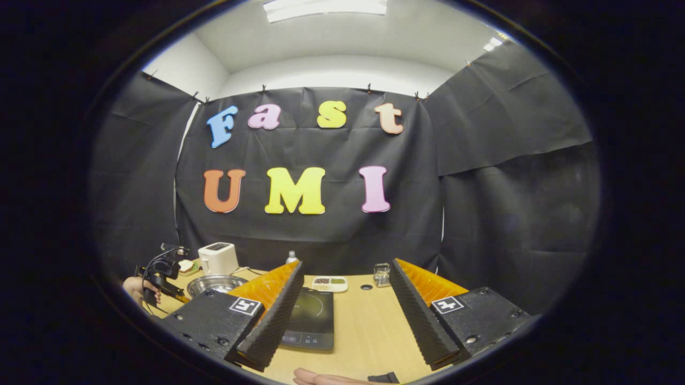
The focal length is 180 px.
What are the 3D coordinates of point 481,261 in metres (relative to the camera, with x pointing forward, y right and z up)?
(0.589, 0.676, -0.359)

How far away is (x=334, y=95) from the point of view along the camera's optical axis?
1.135 meters

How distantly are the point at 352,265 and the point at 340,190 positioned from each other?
20.35 inches

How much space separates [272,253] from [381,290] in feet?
2.207

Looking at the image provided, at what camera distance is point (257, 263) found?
0.910m

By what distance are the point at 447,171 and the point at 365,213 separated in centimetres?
58.5

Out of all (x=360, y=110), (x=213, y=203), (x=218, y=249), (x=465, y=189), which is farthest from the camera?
(x=360, y=110)

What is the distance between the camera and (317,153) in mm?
1059

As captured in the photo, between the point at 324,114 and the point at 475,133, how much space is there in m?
0.988

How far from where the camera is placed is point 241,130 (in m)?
1.029

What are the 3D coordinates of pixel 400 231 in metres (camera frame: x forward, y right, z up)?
(0.969, 0.334, -0.234)

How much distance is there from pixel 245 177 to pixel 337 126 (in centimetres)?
72.5

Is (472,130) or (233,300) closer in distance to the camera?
(233,300)

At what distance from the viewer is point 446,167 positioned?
0.913 m

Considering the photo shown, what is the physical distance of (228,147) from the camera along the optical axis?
0.995m

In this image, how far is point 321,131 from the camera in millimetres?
1083

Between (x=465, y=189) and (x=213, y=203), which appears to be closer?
(x=465, y=189)

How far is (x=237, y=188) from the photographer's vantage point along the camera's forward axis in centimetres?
95.6

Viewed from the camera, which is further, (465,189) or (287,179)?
(287,179)

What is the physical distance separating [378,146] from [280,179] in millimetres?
661

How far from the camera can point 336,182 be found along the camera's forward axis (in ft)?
3.382

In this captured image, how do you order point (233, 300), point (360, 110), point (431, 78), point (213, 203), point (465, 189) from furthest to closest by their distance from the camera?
point (431, 78), point (360, 110), point (213, 203), point (465, 189), point (233, 300)

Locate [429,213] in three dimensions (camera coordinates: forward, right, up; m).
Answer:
(0.956, 0.517, -0.114)
